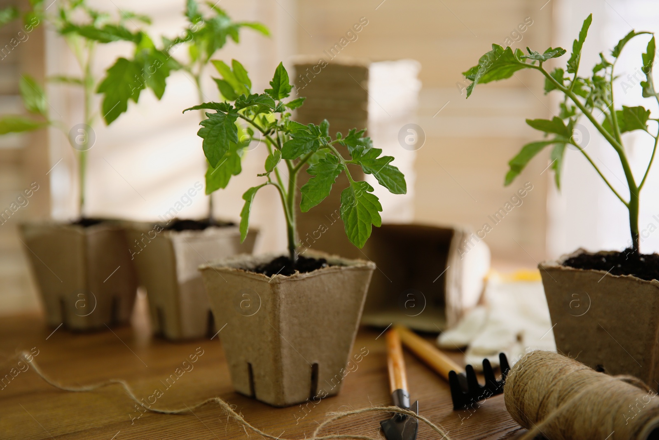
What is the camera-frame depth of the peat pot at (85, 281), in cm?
92.6
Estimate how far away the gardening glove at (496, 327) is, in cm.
90.2
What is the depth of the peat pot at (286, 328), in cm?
79.3
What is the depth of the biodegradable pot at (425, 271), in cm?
94.5
